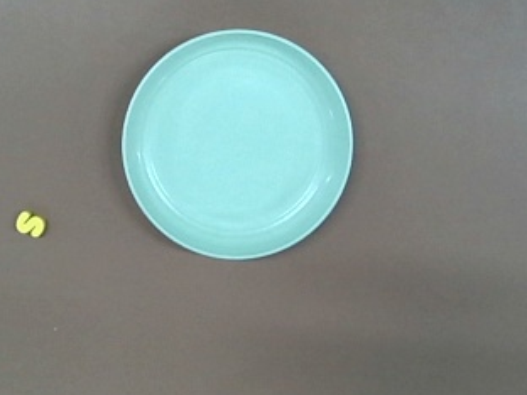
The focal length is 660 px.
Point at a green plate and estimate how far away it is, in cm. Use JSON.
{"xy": [237, 144], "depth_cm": 58.1}
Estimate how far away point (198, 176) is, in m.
0.584
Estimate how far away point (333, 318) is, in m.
0.617
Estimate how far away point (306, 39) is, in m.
0.573
